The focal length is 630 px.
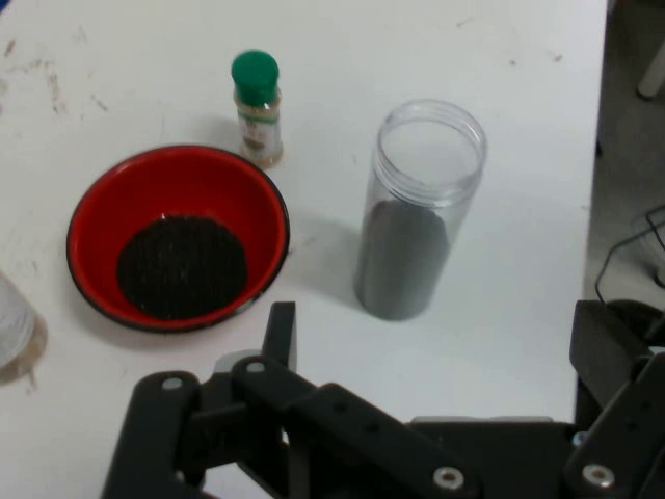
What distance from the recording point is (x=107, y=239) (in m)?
0.478

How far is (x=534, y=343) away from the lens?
49.1 centimetres

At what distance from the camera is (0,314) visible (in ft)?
1.318

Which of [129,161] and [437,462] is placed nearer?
[437,462]

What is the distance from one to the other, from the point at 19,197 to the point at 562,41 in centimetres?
54.9

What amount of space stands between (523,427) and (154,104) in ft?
1.762

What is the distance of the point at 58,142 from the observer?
55.6 centimetres

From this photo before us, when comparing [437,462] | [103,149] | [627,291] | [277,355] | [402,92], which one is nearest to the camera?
[437,462]

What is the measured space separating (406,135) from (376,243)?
0.265ft

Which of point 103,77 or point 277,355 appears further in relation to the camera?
point 103,77

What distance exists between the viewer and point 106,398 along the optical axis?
451 mm

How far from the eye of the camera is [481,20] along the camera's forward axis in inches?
26.52

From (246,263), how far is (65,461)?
188 millimetres

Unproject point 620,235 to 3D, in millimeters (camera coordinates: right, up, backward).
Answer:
(611, 27, -1346)

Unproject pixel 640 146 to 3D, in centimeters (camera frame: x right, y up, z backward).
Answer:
(71.1, 23.6, -146.7)

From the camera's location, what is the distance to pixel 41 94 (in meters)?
0.581

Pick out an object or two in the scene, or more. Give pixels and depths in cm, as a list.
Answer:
- bowl (182, 250): 50.3 cm

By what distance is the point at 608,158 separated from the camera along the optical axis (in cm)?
144.3
